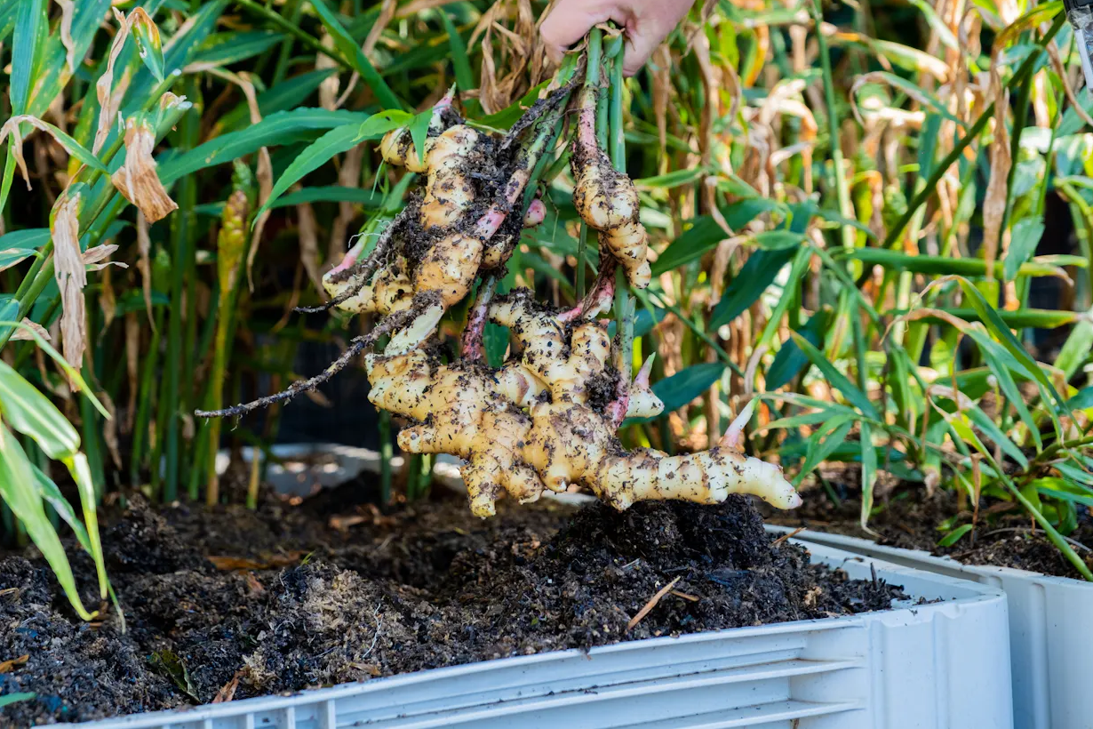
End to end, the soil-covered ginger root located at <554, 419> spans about 26.0 cm.
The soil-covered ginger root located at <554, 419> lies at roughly 92.1 cm from the camera.
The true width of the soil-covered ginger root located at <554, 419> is 10.9 cm.
